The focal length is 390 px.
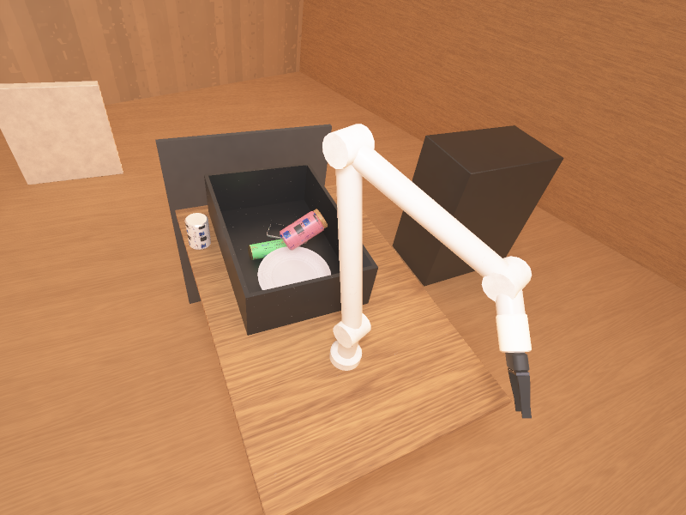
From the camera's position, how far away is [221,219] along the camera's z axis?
4.085ft

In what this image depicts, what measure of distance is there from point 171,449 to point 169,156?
3.889 ft

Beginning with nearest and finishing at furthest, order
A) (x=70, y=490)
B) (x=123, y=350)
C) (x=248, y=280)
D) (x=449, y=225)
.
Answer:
(x=449, y=225)
(x=248, y=280)
(x=70, y=490)
(x=123, y=350)

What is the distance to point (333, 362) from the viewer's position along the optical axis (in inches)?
43.73

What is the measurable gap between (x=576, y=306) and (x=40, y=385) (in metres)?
2.961

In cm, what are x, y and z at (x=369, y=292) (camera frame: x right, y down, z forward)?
(8.3, 11.1, 125.7)

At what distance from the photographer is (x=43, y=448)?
1558 millimetres

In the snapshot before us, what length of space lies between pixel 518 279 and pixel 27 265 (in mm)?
2526

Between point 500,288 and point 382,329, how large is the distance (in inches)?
20.58

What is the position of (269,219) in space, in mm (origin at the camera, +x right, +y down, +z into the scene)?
(-286, -149, 1537)

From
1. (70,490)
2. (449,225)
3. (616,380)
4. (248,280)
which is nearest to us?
(449,225)

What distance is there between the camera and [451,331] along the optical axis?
4.148 ft

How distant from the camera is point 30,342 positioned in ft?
6.119

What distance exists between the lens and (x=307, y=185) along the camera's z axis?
1.588 metres

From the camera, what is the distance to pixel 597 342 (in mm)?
2354

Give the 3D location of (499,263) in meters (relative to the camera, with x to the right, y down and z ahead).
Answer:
(0.306, 0.011, 0.770)

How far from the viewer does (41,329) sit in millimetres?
1923

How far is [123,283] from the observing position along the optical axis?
2.186m

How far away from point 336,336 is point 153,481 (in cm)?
108.7

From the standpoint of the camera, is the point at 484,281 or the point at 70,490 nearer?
the point at 484,281

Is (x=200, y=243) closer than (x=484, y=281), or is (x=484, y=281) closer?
(x=484, y=281)

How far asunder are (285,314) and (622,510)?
1728 mm

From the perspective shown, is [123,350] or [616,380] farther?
[616,380]
